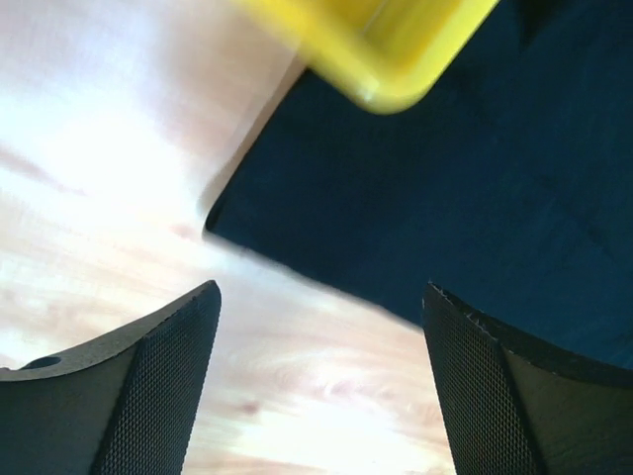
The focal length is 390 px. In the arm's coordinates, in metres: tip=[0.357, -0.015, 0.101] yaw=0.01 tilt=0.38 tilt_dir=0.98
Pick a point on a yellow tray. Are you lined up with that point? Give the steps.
Yellow tray: pixel (383, 51)
Spot straight below the gripper: (287, 196)
Offset right in the picture ≈ 0.035 m
Offset up in the picture ≈ 0.080 m
Picture right, in the arm's axes = (cos(yaw), sin(yaw)) = (cos(0.01), sin(0.01)) = (1.000, 0.010)
Picture up, in the arm's axes = (-sin(yaw), cos(yaw)) = (-0.010, 1.000)
Move = offset right · picture right + offset up · picture up = 0.035 · (1.000, 0.010) + 0.080 · (-0.010, 1.000) = (0.034, 0.080) m
New position = tip + move = (0.357, -0.015) + (0.034, 0.080) = (0.391, 0.065) m
Length of the move = √(0.034² + 0.080²) = 0.087 m
Lined up (within 0.02 m)? 0.087 ≥ 0.02, so no
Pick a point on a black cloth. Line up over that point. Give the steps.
Black cloth: pixel (489, 192)
Spot straight below the gripper: (287, 196)
Offset right in the picture ≈ 0.133 m
Offset up in the picture ≈ -0.009 m
Picture right, in the arm's axes = (cos(yaw), sin(yaw)) = (cos(0.01), sin(0.01)) = (1.000, 0.010)
Picture up, in the arm's axes = (-sin(yaw), cos(yaw)) = (-0.010, 1.000)
Move = offset right · picture right + offset up · picture up = 0.133 · (1.000, 0.010) + (-0.009) · (-0.010, 1.000) = (0.133, -0.008) m
New position = tip + move = (0.357, -0.015) + (0.133, -0.008) = (0.490, -0.023) m
Length of the move = √(0.133² + (-0.008)²) = 0.133 m
Lined up already (within 0.02 m)? 0.133 ≥ 0.02, so no
